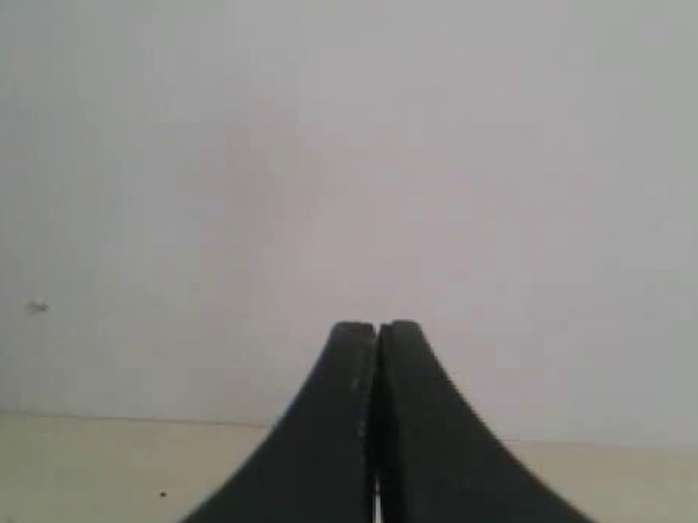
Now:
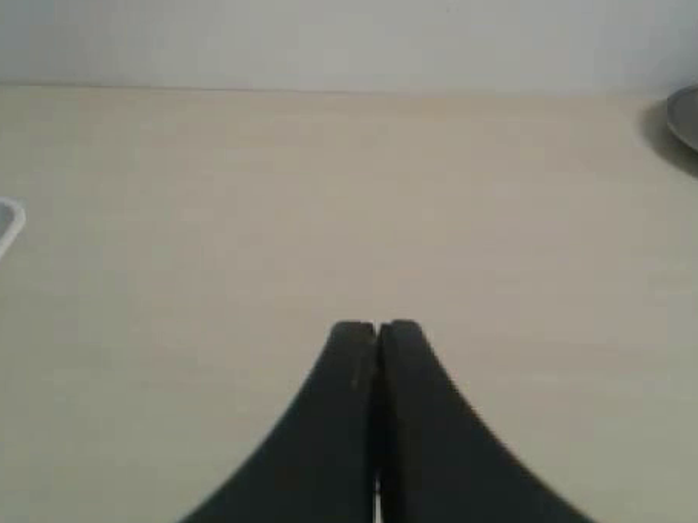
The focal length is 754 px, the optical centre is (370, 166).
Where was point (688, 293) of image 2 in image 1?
out of view
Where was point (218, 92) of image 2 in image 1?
hidden
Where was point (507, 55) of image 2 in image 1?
[664, 415]
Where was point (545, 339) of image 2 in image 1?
out of view
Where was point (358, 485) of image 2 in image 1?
on the gripper
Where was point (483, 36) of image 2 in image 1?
[639, 396]
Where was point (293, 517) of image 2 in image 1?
on the gripper
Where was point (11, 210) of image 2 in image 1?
out of view
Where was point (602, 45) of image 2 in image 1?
out of view
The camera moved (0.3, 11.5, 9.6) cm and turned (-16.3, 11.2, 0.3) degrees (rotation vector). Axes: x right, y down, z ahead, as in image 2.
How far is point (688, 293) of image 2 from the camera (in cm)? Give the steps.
In image 1: out of view, so can't triangulate
Depth ~ 45.4 cm
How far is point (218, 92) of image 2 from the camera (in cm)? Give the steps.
In image 1: hidden, so can't triangulate
Depth ~ 68.3 cm
